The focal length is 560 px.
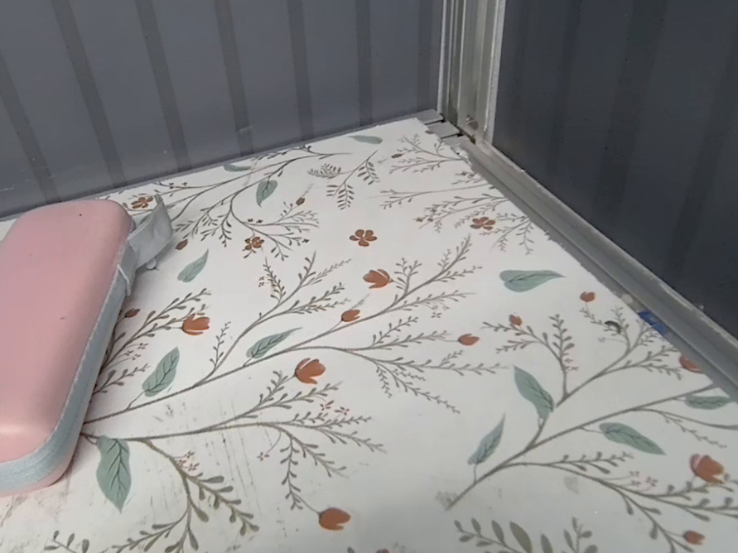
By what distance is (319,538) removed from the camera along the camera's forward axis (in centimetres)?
21.5

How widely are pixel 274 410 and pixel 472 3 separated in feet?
1.169

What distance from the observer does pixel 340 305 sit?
1.047 ft

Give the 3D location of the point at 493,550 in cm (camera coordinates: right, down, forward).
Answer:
(4.5, 9.6, 21.2)

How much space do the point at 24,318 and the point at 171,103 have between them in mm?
233

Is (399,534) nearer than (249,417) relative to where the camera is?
Yes

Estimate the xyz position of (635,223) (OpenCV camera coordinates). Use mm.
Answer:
(169, -32, 385)

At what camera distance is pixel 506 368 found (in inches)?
11.05

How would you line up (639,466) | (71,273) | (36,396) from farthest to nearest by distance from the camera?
(71,273) > (639,466) > (36,396)

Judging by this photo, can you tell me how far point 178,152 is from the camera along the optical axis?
45.3cm

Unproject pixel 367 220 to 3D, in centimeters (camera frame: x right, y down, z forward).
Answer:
(-0.4, -3.6, 38.9)

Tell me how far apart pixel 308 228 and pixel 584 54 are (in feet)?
0.693

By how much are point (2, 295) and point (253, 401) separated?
13.7 centimetres

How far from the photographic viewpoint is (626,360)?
0.284 meters

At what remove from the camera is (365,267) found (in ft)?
1.135

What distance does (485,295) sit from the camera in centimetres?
32.3

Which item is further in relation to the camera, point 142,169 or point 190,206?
point 142,169

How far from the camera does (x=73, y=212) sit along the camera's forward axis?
32.2 cm

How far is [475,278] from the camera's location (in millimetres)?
336

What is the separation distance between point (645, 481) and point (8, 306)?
29.4 centimetres

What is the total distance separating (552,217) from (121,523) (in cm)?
33.4

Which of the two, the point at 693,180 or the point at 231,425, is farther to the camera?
the point at 693,180

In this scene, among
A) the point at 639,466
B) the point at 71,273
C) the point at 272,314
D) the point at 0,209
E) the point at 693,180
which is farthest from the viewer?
the point at 0,209
